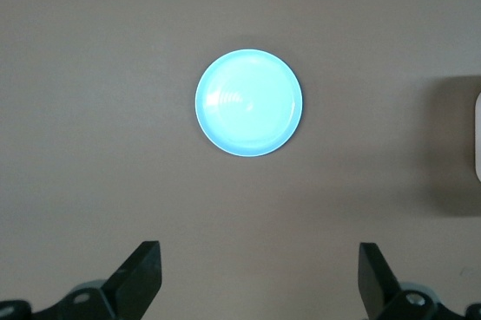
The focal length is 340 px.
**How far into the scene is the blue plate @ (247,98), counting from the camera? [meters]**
Somewhere near 0.596 m.

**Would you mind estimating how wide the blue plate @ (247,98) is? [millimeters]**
Close to 184 mm.

